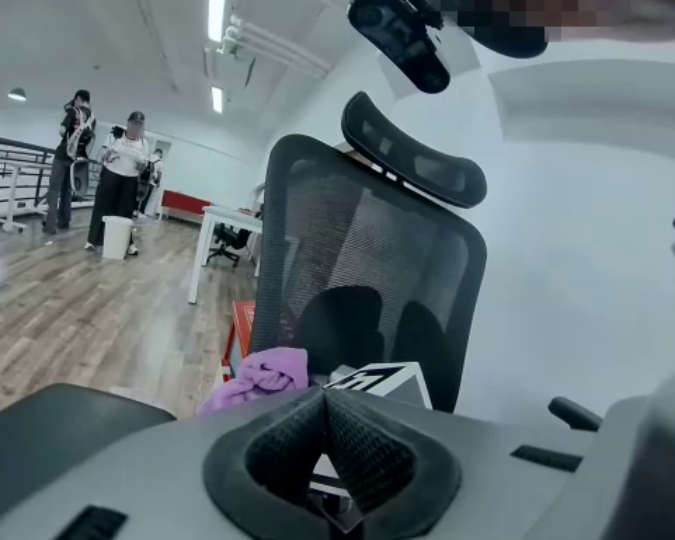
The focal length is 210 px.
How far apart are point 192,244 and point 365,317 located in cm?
351.8

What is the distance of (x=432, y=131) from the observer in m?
0.589

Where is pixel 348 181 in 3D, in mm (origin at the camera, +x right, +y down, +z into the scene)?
(21, -159, 367)

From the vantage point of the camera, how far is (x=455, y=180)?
0.428m

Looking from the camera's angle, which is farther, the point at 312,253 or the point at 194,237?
the point at 194,237

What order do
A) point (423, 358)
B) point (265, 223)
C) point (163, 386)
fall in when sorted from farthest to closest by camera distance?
point (163, 386) → point (423, 358) → point (265, 223)

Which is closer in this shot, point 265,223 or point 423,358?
point 265,223

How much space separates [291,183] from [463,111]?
0.579 meters

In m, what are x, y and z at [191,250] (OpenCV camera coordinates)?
(-2.094, -0.314, 2.640)

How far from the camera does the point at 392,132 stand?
375 millimetres

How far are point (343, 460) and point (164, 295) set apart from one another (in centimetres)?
189.8

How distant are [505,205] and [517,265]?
0.184m

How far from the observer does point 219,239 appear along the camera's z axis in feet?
9.083

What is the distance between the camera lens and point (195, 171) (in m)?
3.835

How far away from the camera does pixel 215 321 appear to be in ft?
4.453

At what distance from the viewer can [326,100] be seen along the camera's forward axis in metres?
1.802

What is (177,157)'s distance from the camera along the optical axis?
3.603 metres

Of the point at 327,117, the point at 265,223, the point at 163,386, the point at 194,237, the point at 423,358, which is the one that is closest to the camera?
the point at 265,223

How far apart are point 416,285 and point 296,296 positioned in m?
0.234

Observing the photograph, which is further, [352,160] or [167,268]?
[167,268]

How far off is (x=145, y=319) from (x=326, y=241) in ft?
4.729

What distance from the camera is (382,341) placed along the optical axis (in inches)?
13.49

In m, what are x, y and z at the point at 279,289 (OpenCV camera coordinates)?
(-0.078, 0.026, 0.278)
